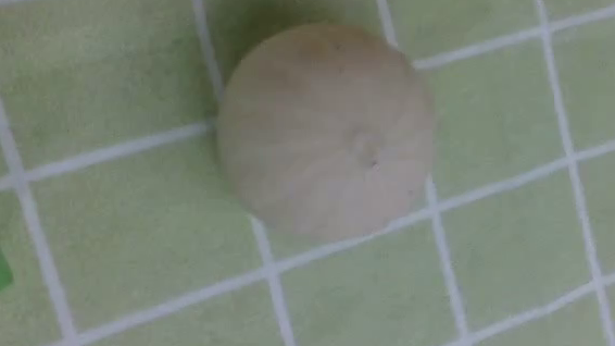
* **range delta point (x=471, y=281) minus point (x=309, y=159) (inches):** 2.3
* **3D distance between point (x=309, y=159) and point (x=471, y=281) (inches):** 3.2
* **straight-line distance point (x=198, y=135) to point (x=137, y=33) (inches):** 1.1
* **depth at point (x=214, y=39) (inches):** 9.2
